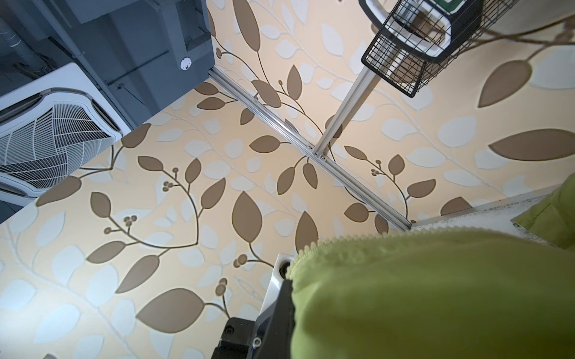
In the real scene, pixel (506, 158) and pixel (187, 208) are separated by 80.3 centimetres, point to point.
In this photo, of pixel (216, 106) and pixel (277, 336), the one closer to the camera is pixel (277, 336).
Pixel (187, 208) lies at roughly 61.4 centimetres from the camera.
